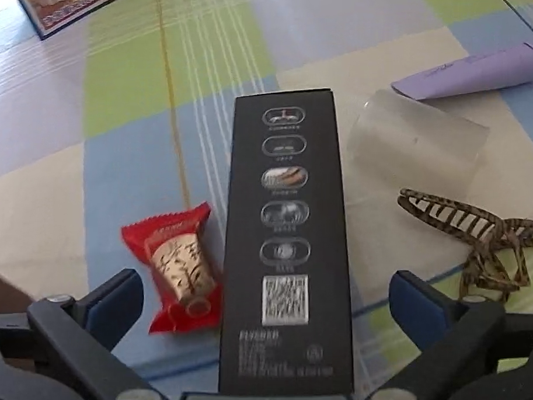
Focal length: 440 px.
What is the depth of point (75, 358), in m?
0.069
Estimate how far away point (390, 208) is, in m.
0.238
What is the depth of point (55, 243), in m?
0.254
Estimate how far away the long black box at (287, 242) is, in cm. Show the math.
Physical size ≈ 4.2 cm
Edges: (226, 243), (346, 242)
Size in pixels = √((346 - 226)² + (243 - 242)²) = 120 px
Depth = focal length × physical size / size in pixels = 440 × 4.2 / 120 = 15.4 cm
